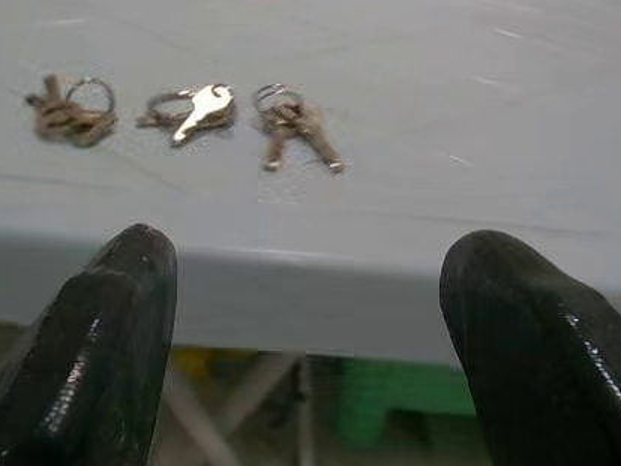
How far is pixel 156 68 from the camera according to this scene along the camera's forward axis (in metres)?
0.32

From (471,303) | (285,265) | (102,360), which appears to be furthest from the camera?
(285,265)

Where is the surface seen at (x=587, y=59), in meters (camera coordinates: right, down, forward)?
(0.192, -0.122, 0.436)

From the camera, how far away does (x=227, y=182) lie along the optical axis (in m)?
0.23

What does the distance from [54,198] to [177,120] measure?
2.94 inches

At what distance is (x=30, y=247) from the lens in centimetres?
18.5

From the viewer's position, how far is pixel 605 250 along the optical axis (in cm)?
21.8

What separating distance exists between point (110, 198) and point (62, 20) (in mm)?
243

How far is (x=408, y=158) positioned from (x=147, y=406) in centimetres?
20.0

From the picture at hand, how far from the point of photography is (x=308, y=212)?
0.720ft

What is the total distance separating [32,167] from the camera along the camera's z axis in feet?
0.73

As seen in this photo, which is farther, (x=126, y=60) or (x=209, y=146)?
(x=126, y=60)

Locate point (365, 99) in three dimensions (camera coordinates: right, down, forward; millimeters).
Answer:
(28, -70, 317)

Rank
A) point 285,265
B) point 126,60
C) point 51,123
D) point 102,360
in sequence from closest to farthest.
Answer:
point 102,360, point 285,265, point 51,123, point 126,60

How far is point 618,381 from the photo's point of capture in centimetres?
6.5

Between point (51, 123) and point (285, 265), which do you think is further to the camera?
point (51, 123)

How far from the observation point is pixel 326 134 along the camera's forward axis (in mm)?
270

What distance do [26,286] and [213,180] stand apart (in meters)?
0.08

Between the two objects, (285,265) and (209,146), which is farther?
(209,146)

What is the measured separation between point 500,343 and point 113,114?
221mm

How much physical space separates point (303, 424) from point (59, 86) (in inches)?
34.14

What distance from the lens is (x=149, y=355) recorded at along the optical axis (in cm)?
8.2

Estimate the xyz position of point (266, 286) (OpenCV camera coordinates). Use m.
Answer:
(-0.014, 0.017, 0.191)
